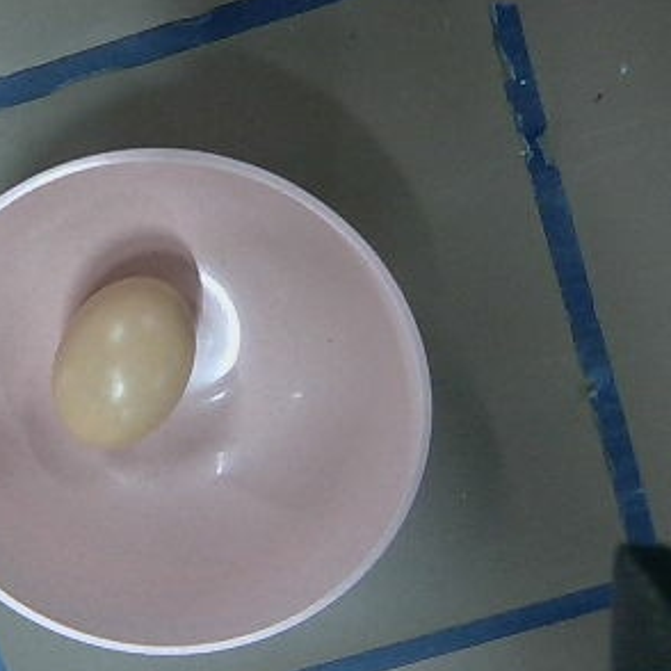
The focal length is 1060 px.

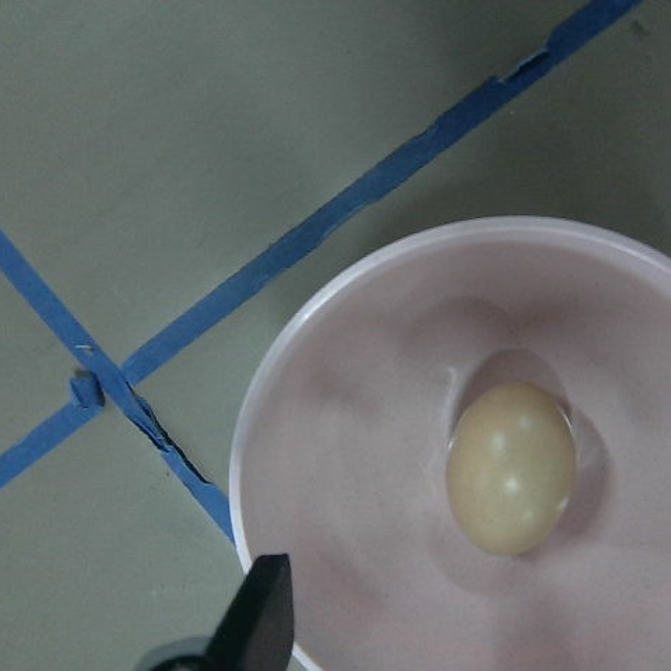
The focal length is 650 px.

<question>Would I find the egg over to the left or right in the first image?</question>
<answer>left</answer>
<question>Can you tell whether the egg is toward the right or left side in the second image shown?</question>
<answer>right</answer>
